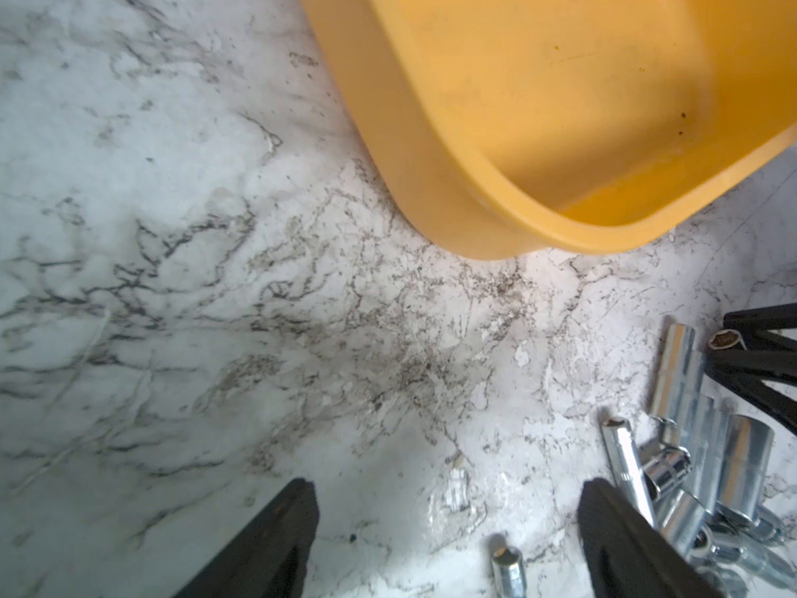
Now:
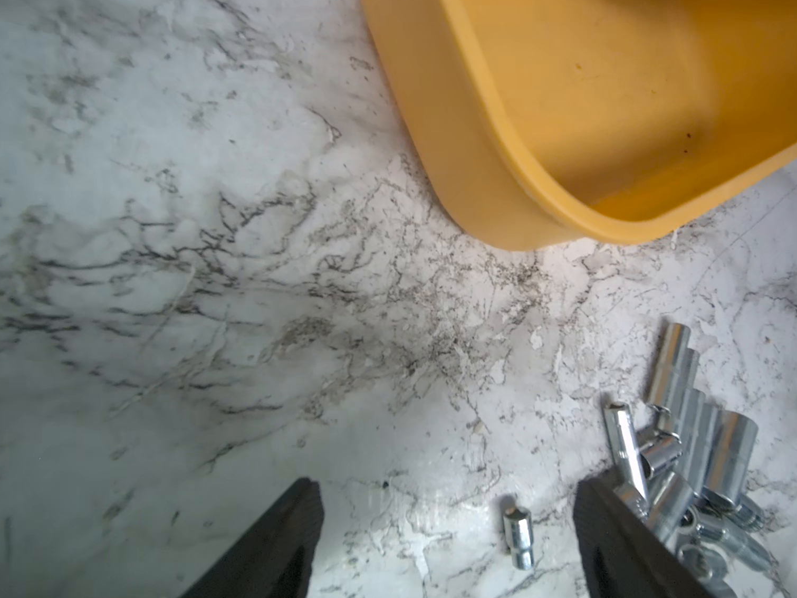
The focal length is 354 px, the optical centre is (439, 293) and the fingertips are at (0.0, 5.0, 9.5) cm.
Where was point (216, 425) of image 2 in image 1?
[144, 492]
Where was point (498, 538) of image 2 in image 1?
[487, 583]
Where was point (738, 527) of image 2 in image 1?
[757, 542]
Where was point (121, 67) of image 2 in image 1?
[7, 81]
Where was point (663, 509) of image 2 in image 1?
[673, 532]
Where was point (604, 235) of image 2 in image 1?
[578, 246]
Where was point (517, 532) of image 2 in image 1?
[508, 579]
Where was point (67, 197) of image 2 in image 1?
out of view
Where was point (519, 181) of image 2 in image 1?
[473, 193]
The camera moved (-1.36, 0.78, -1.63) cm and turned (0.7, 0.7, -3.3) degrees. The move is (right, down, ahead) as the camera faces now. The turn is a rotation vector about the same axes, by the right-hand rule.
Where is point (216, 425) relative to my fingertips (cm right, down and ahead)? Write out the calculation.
In image 1: (144, 492)
Lens distortion: small
Without the rotation = (144, 492) rotated by (-0.7, -0.7, 3.3) degrees = (123, 482)
Shift in x = 123 - 216 = -93 px
Pixels from centre = 123 - 439 = -316 px
Depth = (focal length · move right - pixels from centre · move ahead) / shift = (354 · (-1.36) - (-316) · (-1.63)) / (-93) = (-481.44 - 515.08) / (-93) = -996.52 / (-93) = 10.7 cm
Right of the camera ≈ -6.8 cm
Down from the camera ≈ 3.7 cm
From the fingertips = (right, down, depth) - fingertips = (-6.8, 3.7, 10.7) - (0.0, 5.0, 9.5) = (-6.8, -1.3, 1.2) cm
Would the fingertips close on that exact spot? no
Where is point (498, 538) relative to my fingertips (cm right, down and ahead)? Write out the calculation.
In image 1: (487, 583)
Lens distortion: small
Without the rotation = (487, 583) rotated by (-0.7, -0.7, 3.3) degrees = (466, 592)
Shift in y = 592 - 538 = 54 px
Pixels from centre = 592 - 293 = 299 px
Depth = (focal length · move down - pixels from centre · move ahead) / shift = (354 · 0.78 - 299 · (-1.63)) / 54 = (276.12 - (-487.37)) / 54 = 763.49 / 54 = 14.1 cm
Right of the camera ≈ 2.3 cm
Down from the camera ≈ 9.1 cm
From the fingertips = (right, down, depth) - fingertips = (2.3, 9.1, 14.1) - (0.0, 5.0, 9.5) = (2.3, 4.1, 4.6) cm
Would the fingertips close on that exact spot? no
